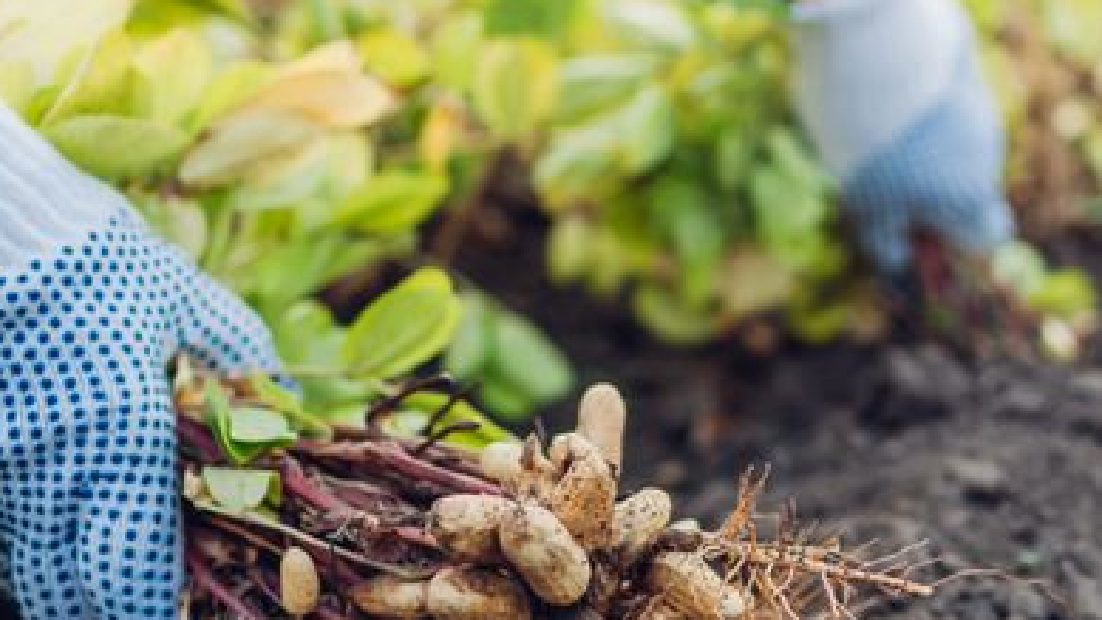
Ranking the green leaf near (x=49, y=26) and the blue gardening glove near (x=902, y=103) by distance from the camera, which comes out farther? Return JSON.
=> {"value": "blue gardening glove"}
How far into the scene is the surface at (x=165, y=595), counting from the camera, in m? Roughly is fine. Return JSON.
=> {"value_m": 0.57}
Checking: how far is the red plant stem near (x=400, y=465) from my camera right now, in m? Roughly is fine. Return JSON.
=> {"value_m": 0.58}
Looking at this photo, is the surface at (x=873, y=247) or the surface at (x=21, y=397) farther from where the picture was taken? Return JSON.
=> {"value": "surface at (x=873, y=247)"}
